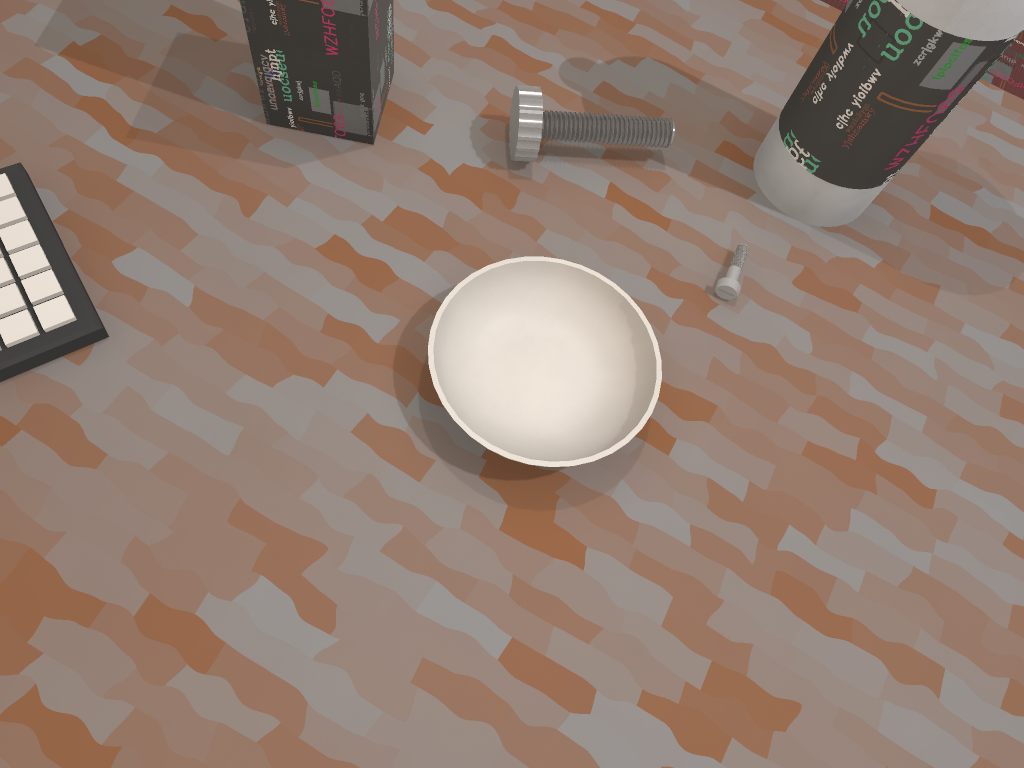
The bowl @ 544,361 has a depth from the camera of 433 millimeters.
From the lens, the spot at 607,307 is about 437 millimeters away.
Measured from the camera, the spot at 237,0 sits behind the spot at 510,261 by 107 millimeters.
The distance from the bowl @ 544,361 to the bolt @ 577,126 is 168 millimeters.
